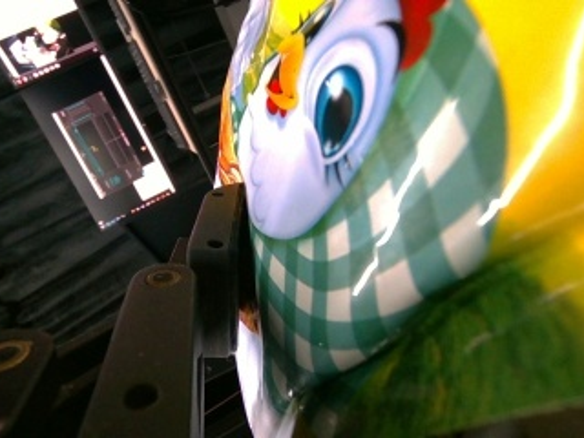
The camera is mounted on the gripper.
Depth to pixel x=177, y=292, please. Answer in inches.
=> Depth: 3.0in.
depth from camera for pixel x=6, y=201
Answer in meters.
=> About 1.751m.
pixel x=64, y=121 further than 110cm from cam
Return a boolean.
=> true
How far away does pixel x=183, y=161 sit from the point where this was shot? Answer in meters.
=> Pixel x=183, y=161 sits about 1.705m away.
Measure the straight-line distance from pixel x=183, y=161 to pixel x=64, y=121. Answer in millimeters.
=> It's about 481mm.
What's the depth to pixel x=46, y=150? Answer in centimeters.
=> Looks like 176.1cm.
